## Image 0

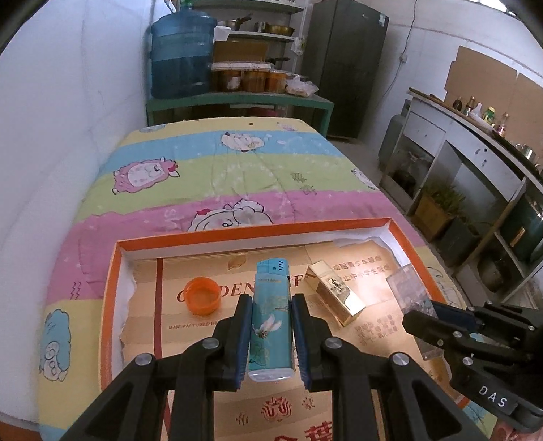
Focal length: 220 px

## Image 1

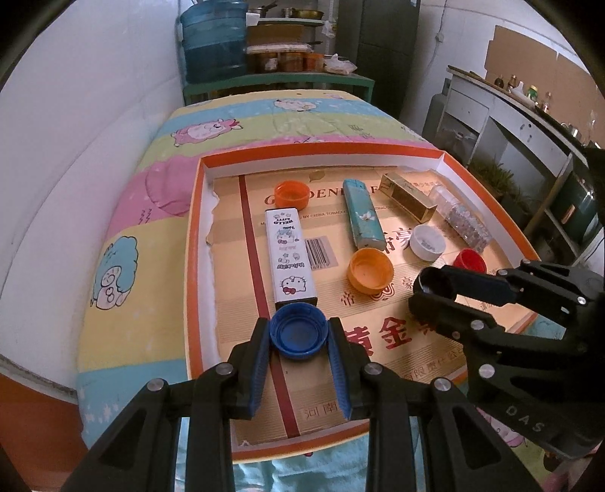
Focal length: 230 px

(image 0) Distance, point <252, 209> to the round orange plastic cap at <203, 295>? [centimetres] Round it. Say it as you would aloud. thirteen centimetres
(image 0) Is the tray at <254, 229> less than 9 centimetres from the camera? no
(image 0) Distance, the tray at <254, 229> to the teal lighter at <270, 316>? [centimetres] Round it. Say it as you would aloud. ten centimetres
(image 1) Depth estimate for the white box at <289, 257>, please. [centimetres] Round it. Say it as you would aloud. fourteen centimetres
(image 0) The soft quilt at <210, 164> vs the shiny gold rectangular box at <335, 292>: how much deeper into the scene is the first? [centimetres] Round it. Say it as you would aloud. seventeen centimetres
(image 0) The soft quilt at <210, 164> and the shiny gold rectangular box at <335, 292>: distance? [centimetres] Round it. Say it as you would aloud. twenty-seven centimetres
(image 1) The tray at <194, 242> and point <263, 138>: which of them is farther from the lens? point <263, 138>
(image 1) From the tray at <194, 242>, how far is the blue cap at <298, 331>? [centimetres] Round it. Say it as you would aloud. eight centimetres
